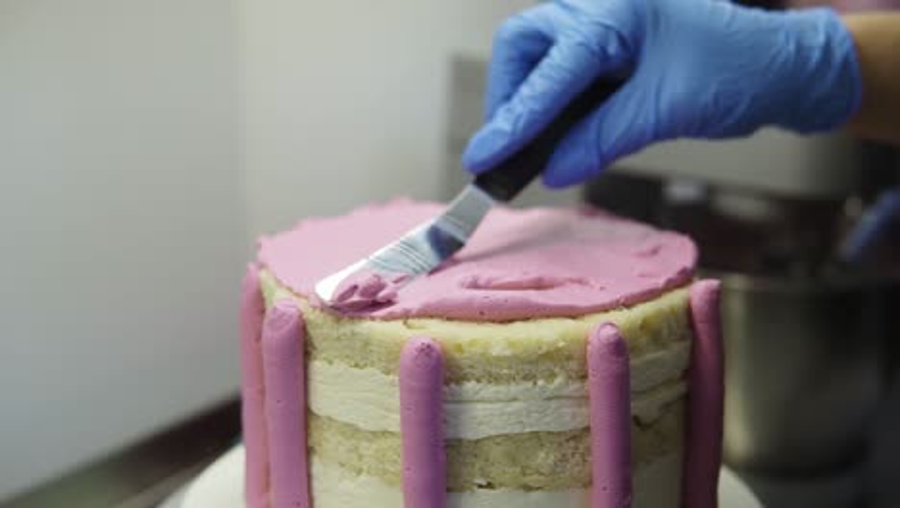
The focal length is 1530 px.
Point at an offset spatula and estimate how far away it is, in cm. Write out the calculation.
Position in the image: (466, 208)
Edge pixels: (331, 304), (620, 85)
Size in the image = sqrt((620 - 331)**2 + (304 - 85)**2) = 363 px
Real size ~ 15.6 cm
Distance from the camera = focal length * real size / size in the image = 1530 * 15.6 / 363 = 65.8 cm
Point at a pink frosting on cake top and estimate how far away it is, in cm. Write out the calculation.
Position in the image: (495, 262)
Edge pixels: (260, 254), (691, 266)
Size in the image = sqrt((691 - 260)**2 + (266 - 254)**2) = 431 px
Real size ~ 18.3 cm
Distance from the camera = focal length * real size / size in the image = 1530 * 18.3 / 431 = 65.0 cm
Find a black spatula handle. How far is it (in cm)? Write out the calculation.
Position in the image: (543, 145)
Edge pixels: (489, 193), (622, 81)
Size in the image = sqrt((622 - 489)**2 + (193 - 81)**2) = 174 px
Real size ~ 7.8 cm
Distance from the camera = focal length * real size / size in the image = 1530 * 7.8 / 174 = 68.6 cm
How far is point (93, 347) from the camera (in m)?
0.865
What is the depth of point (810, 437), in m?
0.848
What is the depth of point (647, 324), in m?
0.607
